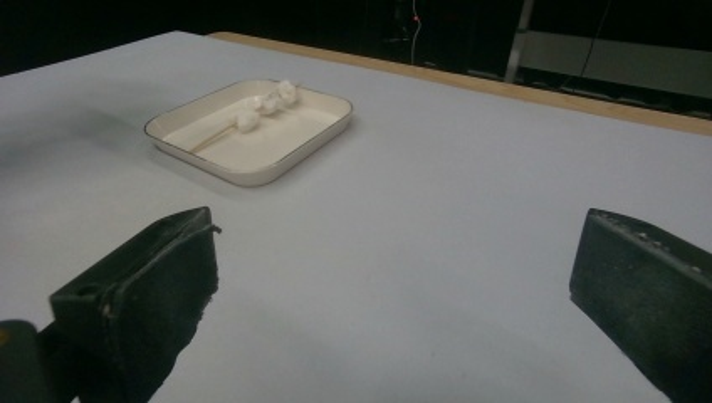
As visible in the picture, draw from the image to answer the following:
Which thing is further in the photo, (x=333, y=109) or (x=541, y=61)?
(x=541, y=61)

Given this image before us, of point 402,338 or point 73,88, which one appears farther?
point 73,88

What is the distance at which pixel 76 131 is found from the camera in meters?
0.352

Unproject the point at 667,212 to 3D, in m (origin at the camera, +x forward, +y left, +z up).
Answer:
(0.250, -0.217, -0.007)

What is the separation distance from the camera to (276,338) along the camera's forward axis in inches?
7.18

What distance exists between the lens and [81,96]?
1.375 ft

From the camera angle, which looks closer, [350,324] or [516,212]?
[350,324]

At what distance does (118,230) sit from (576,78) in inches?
69.68

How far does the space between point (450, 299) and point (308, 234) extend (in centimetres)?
9.8

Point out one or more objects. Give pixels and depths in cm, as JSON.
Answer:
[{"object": "tray", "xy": [252, 175], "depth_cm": 26.5}]

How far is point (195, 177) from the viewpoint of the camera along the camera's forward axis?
289mm

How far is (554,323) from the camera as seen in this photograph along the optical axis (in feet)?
0.613

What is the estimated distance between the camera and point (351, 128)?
1.147 feet

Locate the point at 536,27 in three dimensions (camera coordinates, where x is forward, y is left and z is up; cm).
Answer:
(150.4, -75.7, 72.8)

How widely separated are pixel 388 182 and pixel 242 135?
0.494 ft

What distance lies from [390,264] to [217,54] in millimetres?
458

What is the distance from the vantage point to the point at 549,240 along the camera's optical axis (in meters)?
0.231

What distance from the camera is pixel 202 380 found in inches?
6.56
